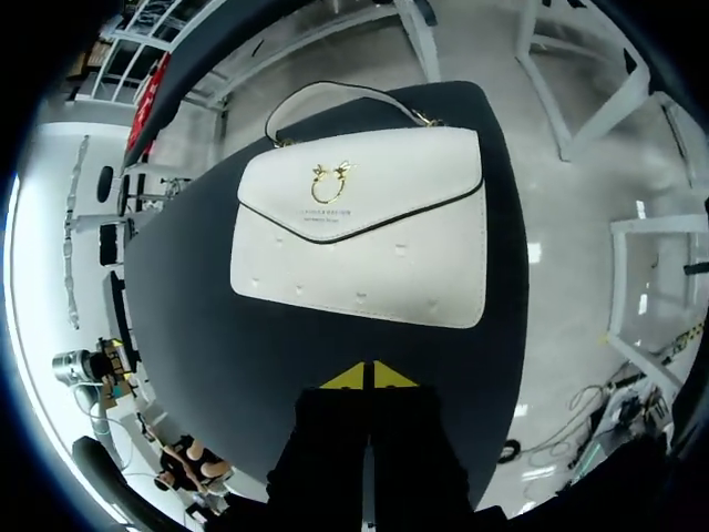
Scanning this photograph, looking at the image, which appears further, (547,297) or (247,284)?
(547,297)

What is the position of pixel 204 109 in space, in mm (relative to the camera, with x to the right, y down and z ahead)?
(-1229, -1248, 1100)

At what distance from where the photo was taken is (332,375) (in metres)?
0.232

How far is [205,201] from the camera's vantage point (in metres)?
0.285

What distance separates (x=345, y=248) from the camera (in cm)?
14.7

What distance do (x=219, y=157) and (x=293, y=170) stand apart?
5.566 feet

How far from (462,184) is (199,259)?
0.365 m

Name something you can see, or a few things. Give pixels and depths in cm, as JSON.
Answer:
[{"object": "small gold clasp", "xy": [329, 177], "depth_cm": 14.2}]

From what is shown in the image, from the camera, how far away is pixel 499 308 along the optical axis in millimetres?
172

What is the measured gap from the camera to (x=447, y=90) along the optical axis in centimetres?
16.2

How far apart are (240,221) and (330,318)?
124 millimetres

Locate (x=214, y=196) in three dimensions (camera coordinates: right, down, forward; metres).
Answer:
(-0.223, -0.114, 0.275)

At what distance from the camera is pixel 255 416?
295 mm

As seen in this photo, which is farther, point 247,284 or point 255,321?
point 255,321

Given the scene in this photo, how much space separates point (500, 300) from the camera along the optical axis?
0.562 ft

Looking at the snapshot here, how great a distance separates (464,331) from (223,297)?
302mm

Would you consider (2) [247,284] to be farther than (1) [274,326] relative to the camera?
No

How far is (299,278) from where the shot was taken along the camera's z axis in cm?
16.0
